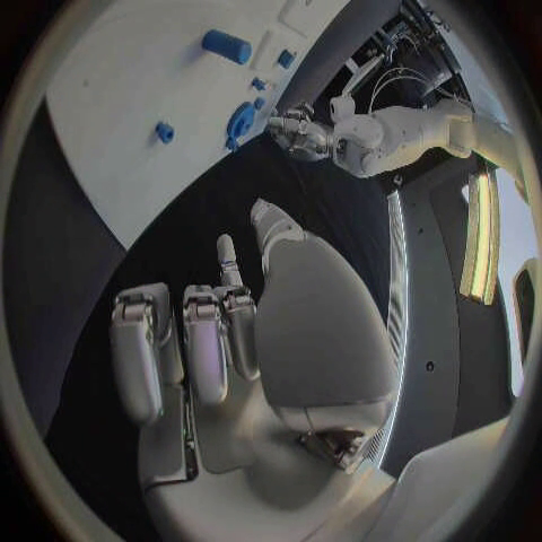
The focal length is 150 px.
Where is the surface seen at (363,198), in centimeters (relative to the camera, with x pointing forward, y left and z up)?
(137.4, -103.4, 62.9)

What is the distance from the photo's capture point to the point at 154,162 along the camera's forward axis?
118 mm

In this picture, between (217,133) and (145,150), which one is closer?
(145,150)

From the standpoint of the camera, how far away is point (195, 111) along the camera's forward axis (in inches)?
4.74

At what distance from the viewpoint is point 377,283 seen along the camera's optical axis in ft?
3.95

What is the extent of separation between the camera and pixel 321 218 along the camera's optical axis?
0.94 m

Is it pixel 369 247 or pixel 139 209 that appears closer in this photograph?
pixel 139 209

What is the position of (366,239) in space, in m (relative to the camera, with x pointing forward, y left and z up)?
(1.223, -0.922, 0.230)

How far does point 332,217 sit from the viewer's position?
100.6 centimetres

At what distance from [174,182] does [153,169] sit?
70 mm

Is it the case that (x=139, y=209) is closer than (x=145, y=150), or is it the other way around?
(x=145, y=150)

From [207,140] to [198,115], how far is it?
64mm

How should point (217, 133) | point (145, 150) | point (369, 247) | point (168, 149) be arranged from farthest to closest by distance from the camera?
point (369, 247)
point (217, 133)
point (168, 149)
point (145, 150)

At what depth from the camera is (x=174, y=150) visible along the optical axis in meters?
0.14

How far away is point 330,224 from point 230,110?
0.94 m

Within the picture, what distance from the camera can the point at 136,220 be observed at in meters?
0.15

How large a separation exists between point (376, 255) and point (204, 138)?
1622 mm

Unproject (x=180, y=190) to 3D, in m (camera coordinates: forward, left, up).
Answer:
(0.224, 0.152, 0.113)

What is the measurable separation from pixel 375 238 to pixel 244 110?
1644mm

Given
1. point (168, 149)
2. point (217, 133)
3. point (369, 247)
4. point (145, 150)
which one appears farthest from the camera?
point (369, 247)

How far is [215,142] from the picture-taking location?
8.54 inches

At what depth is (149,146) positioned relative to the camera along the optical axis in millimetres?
97

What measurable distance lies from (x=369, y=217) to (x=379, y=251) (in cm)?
31.0
